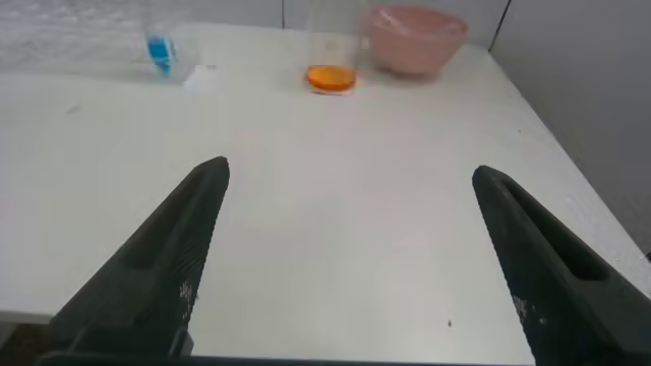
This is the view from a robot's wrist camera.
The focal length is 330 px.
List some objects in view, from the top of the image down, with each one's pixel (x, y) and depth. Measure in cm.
1. clear jar with orange lid: [335, 26]; 62.6 cm
2. pink plastic bowl: [404, 40]; 43.8 cm
3. clear plastic bottle: [171, 48]; 43.6 cm

